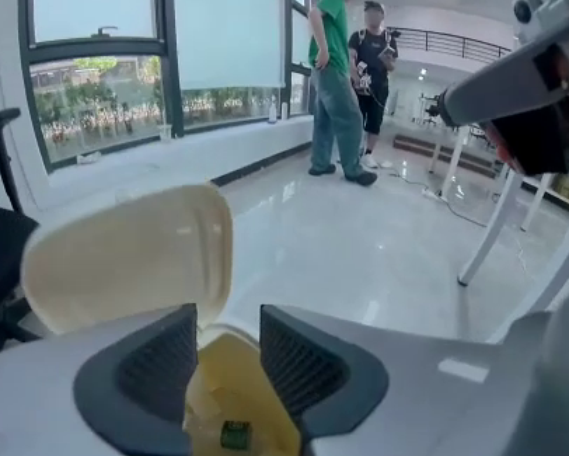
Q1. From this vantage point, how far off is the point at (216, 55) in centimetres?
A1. It's about 135 cm away.

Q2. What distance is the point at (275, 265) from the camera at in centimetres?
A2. Approximately 99 cm.

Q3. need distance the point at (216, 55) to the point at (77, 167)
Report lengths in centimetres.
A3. Looks like 141 cm.

